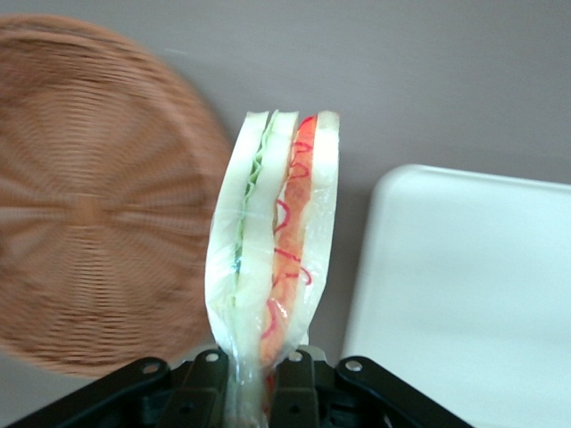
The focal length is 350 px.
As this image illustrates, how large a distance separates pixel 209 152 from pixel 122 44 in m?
0.092

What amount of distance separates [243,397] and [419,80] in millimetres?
267

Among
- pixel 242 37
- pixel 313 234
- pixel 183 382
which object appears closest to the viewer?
pixel 183 382

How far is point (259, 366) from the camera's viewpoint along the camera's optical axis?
12.4cm

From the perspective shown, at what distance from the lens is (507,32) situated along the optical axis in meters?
0.268

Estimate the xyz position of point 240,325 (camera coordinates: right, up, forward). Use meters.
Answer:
(-0.018, -0.039, 0.128)

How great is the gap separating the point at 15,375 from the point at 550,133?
0.580 metres

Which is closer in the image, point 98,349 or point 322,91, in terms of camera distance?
point 322,91

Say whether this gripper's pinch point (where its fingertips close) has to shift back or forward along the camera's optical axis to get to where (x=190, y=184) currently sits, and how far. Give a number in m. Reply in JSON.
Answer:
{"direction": "forward", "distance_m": 0.135}

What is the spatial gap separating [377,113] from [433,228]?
4.40 inches

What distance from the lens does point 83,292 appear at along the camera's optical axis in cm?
33.4

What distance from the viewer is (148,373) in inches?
4.22

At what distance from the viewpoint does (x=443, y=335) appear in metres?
0.329

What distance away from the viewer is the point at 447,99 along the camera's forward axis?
0.282 m

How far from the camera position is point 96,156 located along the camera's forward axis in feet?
0.982

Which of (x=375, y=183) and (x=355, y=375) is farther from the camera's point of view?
(x=375, y=183)

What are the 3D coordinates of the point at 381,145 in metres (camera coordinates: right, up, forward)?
(0.080, 0.062, 0.295)

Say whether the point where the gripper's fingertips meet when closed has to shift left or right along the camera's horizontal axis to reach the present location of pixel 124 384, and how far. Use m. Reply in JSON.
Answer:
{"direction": "left", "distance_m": 0.036}

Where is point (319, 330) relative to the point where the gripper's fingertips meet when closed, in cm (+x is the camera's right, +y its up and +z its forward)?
(4.3, -5.8, 17.7)

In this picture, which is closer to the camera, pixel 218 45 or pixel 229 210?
pixel 229 210

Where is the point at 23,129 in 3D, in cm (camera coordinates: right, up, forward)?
(-23.1, 7.8, 30.0)

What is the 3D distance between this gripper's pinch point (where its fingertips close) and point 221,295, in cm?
4.1

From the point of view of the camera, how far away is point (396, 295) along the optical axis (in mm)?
323

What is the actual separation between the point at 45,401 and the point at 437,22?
54.4 cm

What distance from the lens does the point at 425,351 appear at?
0.334 metres

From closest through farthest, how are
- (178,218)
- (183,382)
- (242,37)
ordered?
(183,382) < (242,37) < (178,218)

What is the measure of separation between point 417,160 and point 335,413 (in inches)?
9.42
